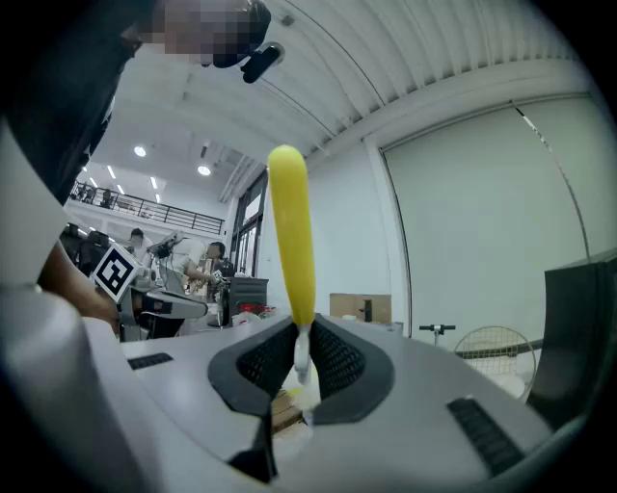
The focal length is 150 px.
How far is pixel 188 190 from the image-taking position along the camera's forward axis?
455.1cm

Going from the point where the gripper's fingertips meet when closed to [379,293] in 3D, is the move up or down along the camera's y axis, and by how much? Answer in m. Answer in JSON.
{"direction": "down", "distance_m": 0.340}

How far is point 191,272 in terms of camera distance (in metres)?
1.277

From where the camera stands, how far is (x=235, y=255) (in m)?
4.473

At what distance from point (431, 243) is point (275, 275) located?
201.4 cm

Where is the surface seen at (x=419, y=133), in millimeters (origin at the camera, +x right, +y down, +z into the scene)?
(1162, -1192, 1086)

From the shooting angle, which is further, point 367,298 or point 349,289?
point 349,289

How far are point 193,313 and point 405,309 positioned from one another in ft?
4.104

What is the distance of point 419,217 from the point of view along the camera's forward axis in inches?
42.87

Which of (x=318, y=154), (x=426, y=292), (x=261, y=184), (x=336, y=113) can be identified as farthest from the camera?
(x=261, y=184)

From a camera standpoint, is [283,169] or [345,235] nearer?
[283,169]

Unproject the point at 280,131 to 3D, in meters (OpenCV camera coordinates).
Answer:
(-0.377, -1.450, 1.544)

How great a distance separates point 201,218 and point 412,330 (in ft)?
22.320

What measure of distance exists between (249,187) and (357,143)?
4486 millimetres

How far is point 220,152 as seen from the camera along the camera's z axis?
3831 millimetres

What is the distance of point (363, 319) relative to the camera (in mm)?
1087

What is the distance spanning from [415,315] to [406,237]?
67.4cm

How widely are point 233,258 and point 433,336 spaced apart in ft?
17.057

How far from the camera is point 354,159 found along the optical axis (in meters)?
1.511

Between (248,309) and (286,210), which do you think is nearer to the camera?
(286,210)

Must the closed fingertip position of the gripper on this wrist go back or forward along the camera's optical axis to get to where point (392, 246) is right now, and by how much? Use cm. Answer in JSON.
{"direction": "forward", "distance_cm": 95.1}

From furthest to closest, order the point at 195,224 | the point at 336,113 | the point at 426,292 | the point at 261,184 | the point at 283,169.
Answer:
the point at 195,224 → the point at 261,184 → the point at 336,113 → the point at 426,292 → the point at 283,169

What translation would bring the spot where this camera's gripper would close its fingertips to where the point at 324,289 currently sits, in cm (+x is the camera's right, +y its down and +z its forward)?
(16.2, 41.2, 140.5)

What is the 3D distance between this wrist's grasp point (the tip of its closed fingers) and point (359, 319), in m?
1.215

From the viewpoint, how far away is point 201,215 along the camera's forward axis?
4928 millimetres

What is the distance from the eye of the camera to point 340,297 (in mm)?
1310

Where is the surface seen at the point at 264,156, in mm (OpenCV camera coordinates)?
(-601, -1190, 1712)
